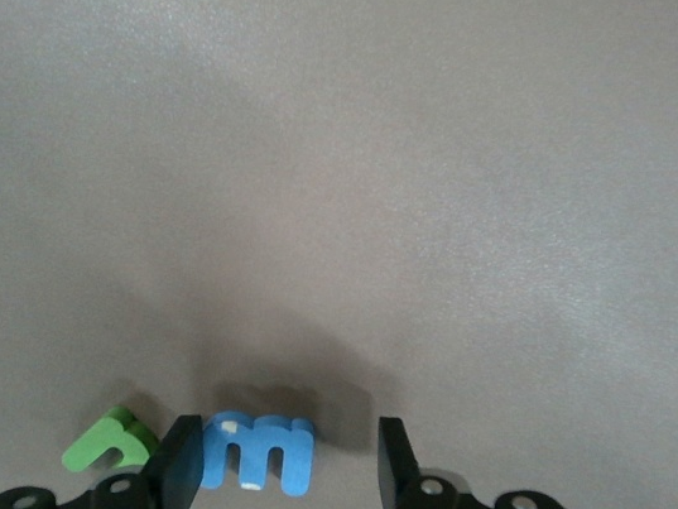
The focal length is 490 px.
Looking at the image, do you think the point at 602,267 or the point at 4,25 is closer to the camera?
the point at 4,25

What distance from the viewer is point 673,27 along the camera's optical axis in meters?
0.15

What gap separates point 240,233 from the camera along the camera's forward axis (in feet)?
0.49

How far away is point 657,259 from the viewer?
160 mm

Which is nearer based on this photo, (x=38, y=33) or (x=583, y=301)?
(x=38, y=33)

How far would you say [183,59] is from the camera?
142 mm

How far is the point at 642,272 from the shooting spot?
0.526 feet

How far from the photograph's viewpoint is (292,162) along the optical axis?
0.15 m

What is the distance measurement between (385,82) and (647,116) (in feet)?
0.27

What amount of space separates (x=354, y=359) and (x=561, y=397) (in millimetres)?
71

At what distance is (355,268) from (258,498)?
0.280 feet

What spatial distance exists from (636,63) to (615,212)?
4.4cm

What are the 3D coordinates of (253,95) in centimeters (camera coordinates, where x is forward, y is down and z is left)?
(14.5, -4.7, 2.5)

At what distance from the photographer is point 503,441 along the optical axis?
16.6 centimetres

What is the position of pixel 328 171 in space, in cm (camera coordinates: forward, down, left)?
(14.9, -2.5, 0.3)

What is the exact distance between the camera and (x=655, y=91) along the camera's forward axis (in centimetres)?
15.2

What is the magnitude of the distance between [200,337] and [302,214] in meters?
0.05

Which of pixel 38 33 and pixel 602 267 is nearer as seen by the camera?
pixel 38 33

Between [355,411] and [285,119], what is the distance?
0.313 ft

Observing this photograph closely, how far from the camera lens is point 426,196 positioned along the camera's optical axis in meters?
0.15

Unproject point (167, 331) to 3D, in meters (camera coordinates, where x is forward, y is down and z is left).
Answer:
(0.152, 0.024, 0.054)
